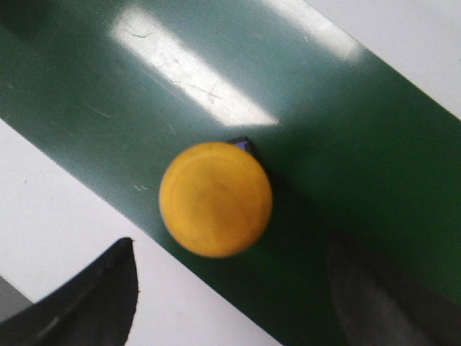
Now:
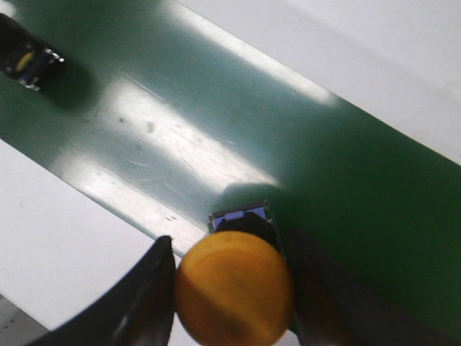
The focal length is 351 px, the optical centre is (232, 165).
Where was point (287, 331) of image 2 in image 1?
on the gripper
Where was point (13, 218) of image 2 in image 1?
[15, 197]
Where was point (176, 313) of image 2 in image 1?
on the gripper
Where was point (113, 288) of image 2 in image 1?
on the gripper
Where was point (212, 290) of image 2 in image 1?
moved
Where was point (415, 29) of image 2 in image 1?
out of view
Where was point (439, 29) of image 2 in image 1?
out of view
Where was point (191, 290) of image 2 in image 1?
on the gripper
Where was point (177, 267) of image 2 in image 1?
on the gripper
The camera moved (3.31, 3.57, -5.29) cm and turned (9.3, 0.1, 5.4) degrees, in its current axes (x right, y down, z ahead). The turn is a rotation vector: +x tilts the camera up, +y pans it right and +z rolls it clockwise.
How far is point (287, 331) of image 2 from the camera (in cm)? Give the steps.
In image 1: it moves with the camera, so can't triangulate
Depth: about 9.1 cm
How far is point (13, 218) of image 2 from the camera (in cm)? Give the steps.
In image 1: (15, 197)
Lens distortion: small
With the camera's turn undone = (15, 197) rotated by (-9.3, -0.1, -5.4) degrees = (14, 277)
Disparity in y = 277 - 218 = 59 px
Pixels from centre = 277 - 165 = 112 px
Depth = (focal length * move down - pixels from centre * move ahead) / disparity = (351 * 3.57 - 112 * (-5.29)) / 59 = (1253.07 - (-592.48)) / 59 = 1845.55 / 59 = 31.3 cm
